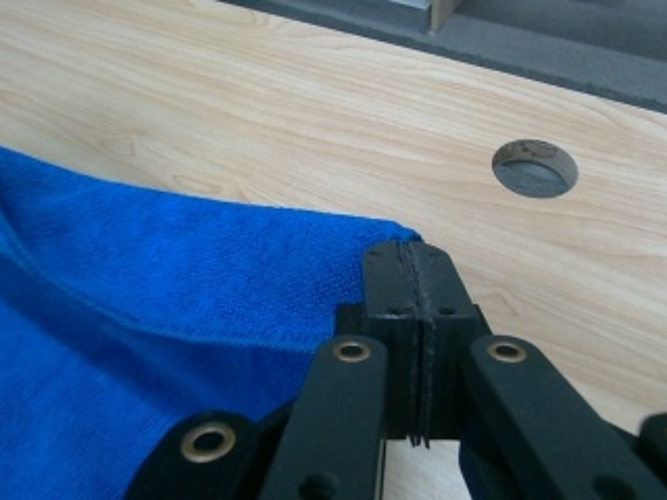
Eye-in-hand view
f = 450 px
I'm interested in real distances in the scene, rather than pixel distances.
Q: Please compute the straight-line distance between the spot at pixel (622,163) and the spot at pixel (557,21). Answer in a sentence.
A: I'd say 1.409 m.
Q: Please compute the straight-line distance between the spot at pixel (440,326) and the spot at pixel (13,330). Answer in a sentence.
A: I'd say 0.193 m.
Q: Please compute the straight-line distance between the spot at pixel (282,198) and the spot at pixel (601,398). Answer in a sentence.
A: I'd say 0.190 m.
Q: What's the range from the camera to the spot at pixel (601,398)? Tell me briefly.
A: Depth: 0.183 m.
